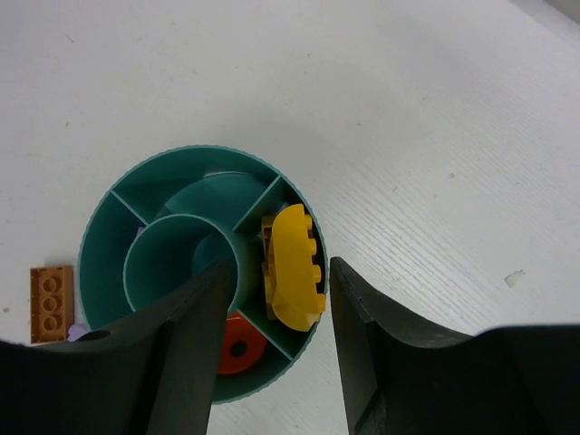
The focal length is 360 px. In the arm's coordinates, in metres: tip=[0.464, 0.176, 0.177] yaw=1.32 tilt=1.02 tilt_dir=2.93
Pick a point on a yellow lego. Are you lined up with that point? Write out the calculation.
Yellow lego: at (294, 301)
Going straight down, the gripper lands at: (285, 267)
Offset right in the image ≈ 0.004 m
Offset up in the image ≈ -0.017 m
Image right, in the arm's axes = (cos(yaw), sin(yaw)) = (cos(1.32), sin(1.32)) = (0.248, 0.969)
Image up, in the arm's axes = (-sin(yaw), cos(yaw)) = (-0.969, 0.248)
Move = offset right × image right + offset up × image up = 0.004 × (0.248, 0.969) + (-0.017) × (-0.969, 0.248) = (0.017, 0.000) m
Target = tip + move = (0.464, 0.176) + (0.017, 0.000) = (0.481, 0.176) m
Distance to move = √(0.017² + 0.000²) = 0.017 m
Lined up (within 0.02 m)? 0.017 < 0.02, so yes
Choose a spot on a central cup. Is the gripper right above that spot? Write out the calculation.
Central cup: at (174, 248)
Going straight down, the gripper lands at: (285, 267)
Offset right in the image ≈ -0.076 m
Offset up in the image ≈ 0.013 m
Image right, in the arm's axes = (cos(yaw), sin(yaw)) = (cos(1.32), sin(1.32)) = (0.248, 0.969)
Image up, in the arm's axes = (-sin(yaw), cos(yaw)) = (-0.969, 0.248)
Move = offset right × image right + offset up × image up = -0.076 × (0.248, 0.969) + 0.013 × (-0.969, 0.248) = (-0.031, -0.070) m
Target = tip + move = (0.464, 0.176) + (-0.031, -0.070) = (0.433, 0.106) m
Distance to move = √((-0.031)² + (-0.070)²) = 0.077 m
Lined up (within 0.02 m)? 0.077 ≥ 0.02, so no
